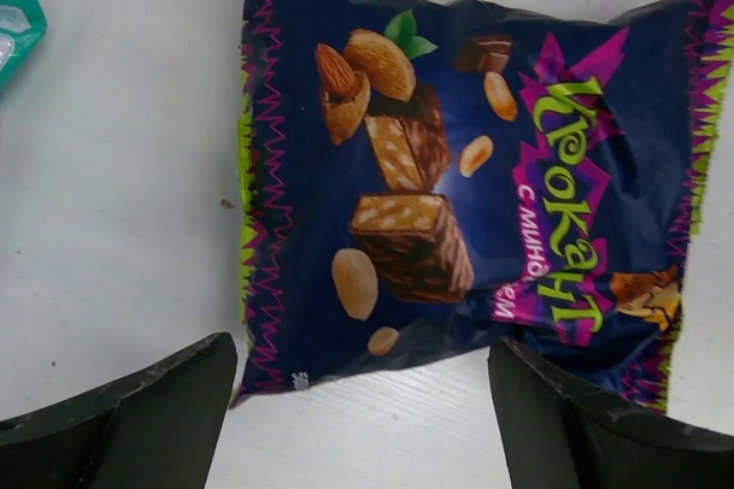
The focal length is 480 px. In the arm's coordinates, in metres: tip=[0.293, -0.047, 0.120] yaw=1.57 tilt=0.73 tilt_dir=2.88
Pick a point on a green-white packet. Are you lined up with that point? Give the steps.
Green-white packet: at (22, 18)
Spot straight below the gripper: (344, 322)
Offset right in the picture ≈ -0.118 m
Offset up in the picture ≈ 0.117 m
Picture right, in the arm's axes = (cos(yaw), sin(yaw)) = (cos(1.57), sin(1.57)) = (0.001, 1.000)
Picture up, in the arm's axes = (-sin(yaw), cos(yaw)) = (-1.000, 0.001)
Move = offset right * picture right + offset up * picture up = -0.118 * (0.001, 1.000) + 0.117 * (-1.000, 0.001) = (-0.117, -0.118) m
New position = tip + move = (0.293, -0.047) + (-0.117, -0.118) = (0.176, -0.165) m
Distance to move = sqrt((-0.117)^2 + (-0.118)^2) = 0.166 m
Lined up (within 0.02 m)? 0.166 >= 0.02, so no
